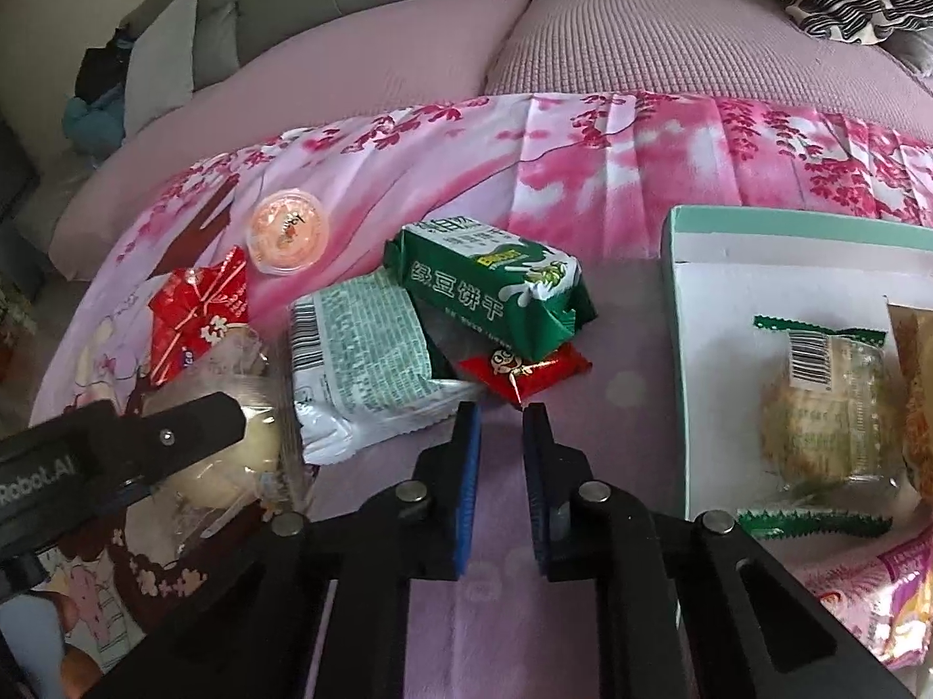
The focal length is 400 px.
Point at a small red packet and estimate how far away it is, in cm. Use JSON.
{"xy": [529, 368], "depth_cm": 13.1}
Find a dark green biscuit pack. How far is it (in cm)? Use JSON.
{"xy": [490, 292], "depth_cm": 12.8}
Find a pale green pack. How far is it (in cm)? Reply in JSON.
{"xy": [365, 358], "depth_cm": 13.2}
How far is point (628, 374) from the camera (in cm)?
13.7
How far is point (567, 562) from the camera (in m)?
0.063
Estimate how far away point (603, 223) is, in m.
0.177
